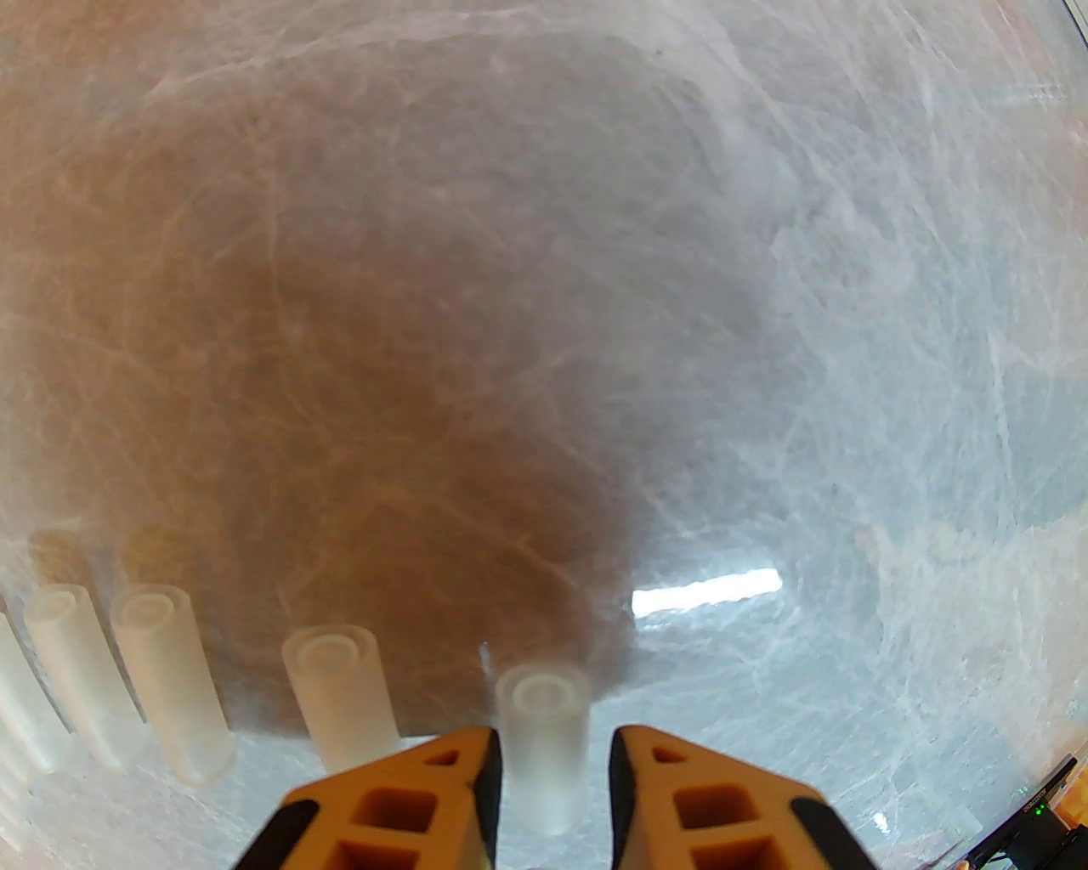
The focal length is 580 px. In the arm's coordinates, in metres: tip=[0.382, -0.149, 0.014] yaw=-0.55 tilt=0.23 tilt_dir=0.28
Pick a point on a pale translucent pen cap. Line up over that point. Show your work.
Pale translucent pen cap: at (546, 723)
Spot straight below the gripper: (512, 721)
Offset right in the picture ≈ 0.005 m
Offset up in the picture ≈ 0.001 m
Picture right, in the arm's axes = (cos(yaw), sin(yaw)) = (cos(-0.55), sin(-0.55)) = (0.853, -0.523)
Picture up, in the arm's axes = (-sin(yaw), cos(yaw)) = (0.523, 0.853)
Move = offset right * picture right + offset up * picture up = 0.005 * (0.853, -0.523) + 0.001 * (0.523, 0.853) = (0.005, -0.002) m
Target = tip + move = (0.382, -0.149) + (0.005, -0.002) = (0.387, -0.151) m
Distance to move = sqrt(0.005^2 + (-0.002)^2) = 0.005 m
Lined up before the move (within 0.02 m)? 0.005 < 0.02, so yes
